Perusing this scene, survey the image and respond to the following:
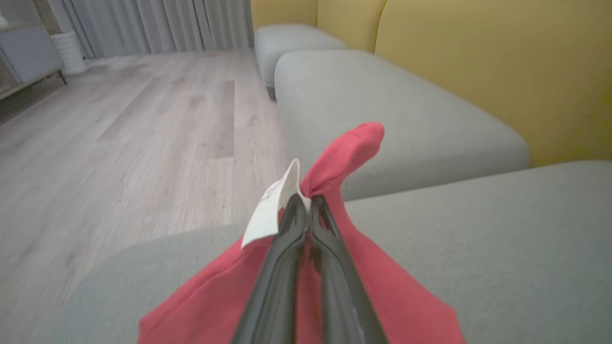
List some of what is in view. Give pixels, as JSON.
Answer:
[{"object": "white tag", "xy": [272, 205]}]

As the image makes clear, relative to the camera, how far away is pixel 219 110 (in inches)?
58.49

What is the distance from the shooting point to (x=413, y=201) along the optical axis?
14.34 inches

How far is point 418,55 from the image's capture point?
1.020 meters

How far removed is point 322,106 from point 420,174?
34.1 cm

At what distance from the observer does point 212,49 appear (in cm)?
290.5

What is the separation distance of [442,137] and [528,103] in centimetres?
31.6

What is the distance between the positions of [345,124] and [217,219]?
534 millimetres

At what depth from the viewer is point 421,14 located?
98.1 cm

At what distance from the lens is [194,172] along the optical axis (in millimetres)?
1003

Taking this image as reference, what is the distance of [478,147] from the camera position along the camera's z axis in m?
0.548

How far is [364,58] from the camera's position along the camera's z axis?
1.116 meters

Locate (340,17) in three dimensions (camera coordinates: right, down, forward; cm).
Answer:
(25.2, -123.3, 171.5)

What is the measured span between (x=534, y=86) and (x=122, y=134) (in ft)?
5.719

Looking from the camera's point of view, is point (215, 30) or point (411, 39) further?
point (215, 30)

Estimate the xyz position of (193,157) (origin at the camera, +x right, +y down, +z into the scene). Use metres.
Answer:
(-0.525, -0.118, 1.087)

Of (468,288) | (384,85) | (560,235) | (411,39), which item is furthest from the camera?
(411,39)

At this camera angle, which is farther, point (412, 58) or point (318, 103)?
point (412, 58)
